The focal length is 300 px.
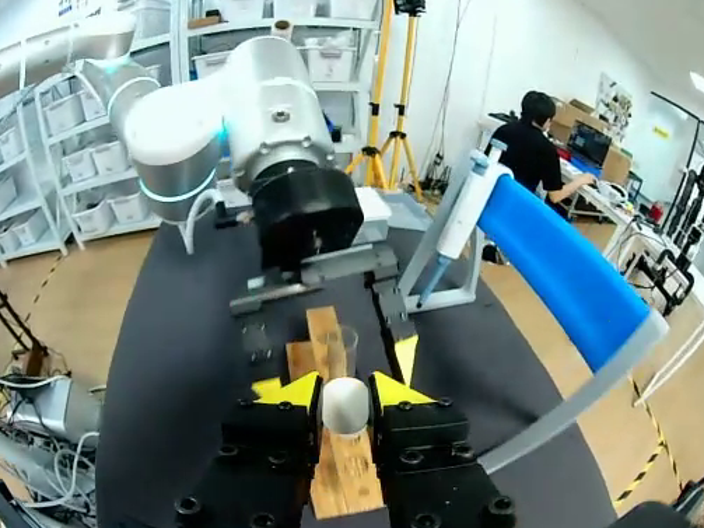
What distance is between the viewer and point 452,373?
39.2 centimetres

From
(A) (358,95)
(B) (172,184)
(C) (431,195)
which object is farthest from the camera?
(C) (431,195)

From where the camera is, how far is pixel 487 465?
0.237 metres

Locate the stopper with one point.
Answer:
(345,409)

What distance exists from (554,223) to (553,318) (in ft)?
5.550

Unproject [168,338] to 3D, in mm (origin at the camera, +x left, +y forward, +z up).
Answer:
(293, 397, -118)

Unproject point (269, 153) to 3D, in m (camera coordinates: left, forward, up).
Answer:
(0.065, 0.217, 0.088)

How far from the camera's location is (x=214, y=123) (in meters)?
0.243

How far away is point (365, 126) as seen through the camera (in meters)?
2.170

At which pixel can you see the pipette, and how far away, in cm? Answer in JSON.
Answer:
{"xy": [459, 214], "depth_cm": 30.7}

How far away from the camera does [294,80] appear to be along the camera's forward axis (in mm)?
239

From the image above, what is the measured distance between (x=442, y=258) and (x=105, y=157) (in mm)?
2091

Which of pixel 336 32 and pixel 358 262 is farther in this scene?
pixel 336 32

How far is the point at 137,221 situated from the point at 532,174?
8.630ft

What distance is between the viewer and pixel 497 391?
36.6 centimetres

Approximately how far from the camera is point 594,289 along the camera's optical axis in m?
0.178

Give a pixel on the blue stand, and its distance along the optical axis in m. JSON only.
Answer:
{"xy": [566, 278], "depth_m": 0.206}

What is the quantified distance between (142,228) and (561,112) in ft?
12.629

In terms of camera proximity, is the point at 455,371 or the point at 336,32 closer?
the point at 455,371

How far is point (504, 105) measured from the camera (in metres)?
2.350
